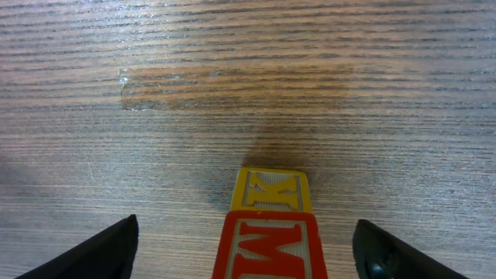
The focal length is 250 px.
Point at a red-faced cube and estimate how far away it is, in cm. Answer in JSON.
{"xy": [269, 246], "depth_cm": 7.4}
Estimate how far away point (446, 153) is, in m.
0.10
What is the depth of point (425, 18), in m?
0.08
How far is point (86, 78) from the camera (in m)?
0.10
